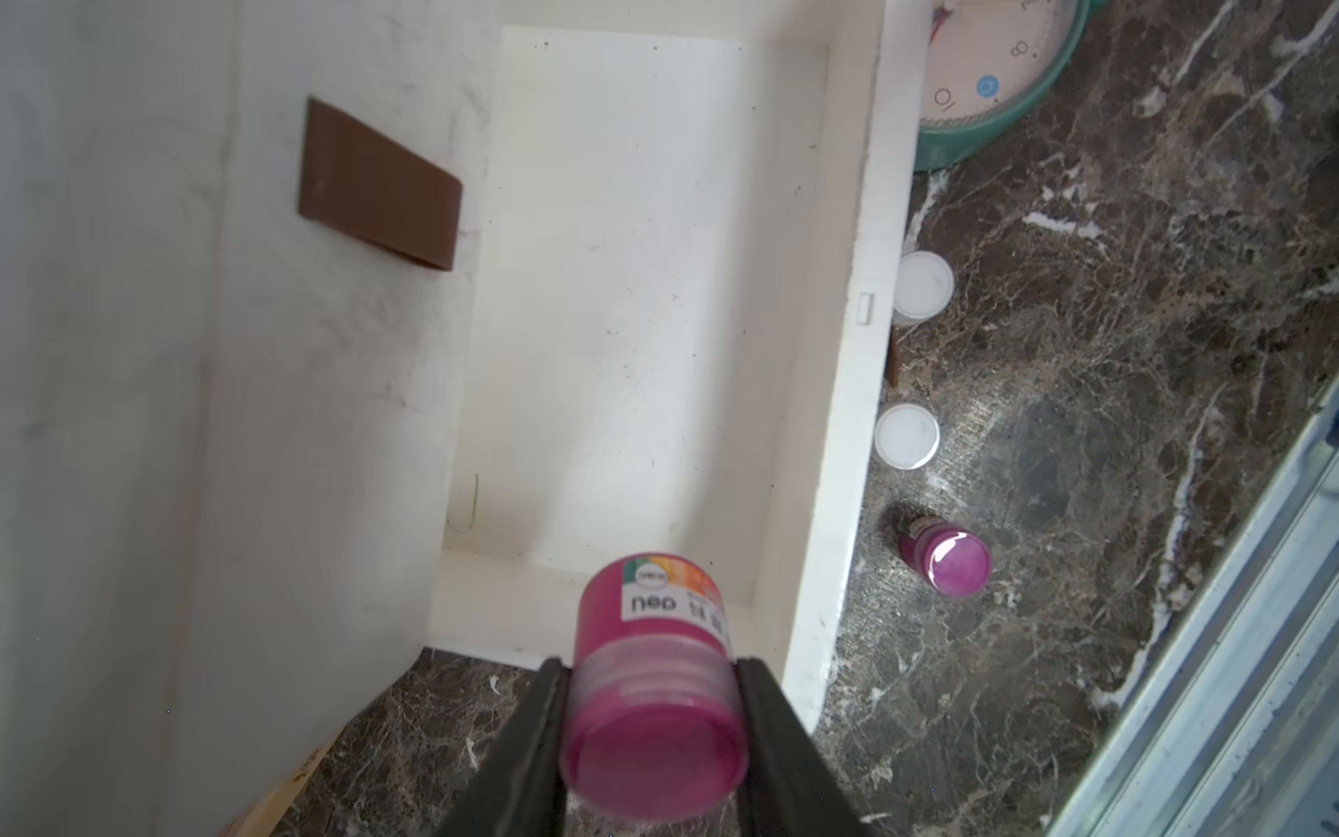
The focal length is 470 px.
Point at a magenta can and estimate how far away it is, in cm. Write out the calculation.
Position in the image: (653, 762)
Edges: (571, 679), (740, 698)
Apparent size = sqrt((740 - 571)**2 + (698 - 679)**2) = 170 px
True size ~ 2.8 cm
Distance from the camera = focal length * true size / apparent size = 470 * 2.8 / 170 = 7.7 cm
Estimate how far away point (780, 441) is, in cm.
20.2
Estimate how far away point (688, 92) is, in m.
0.200
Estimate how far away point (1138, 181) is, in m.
0.254
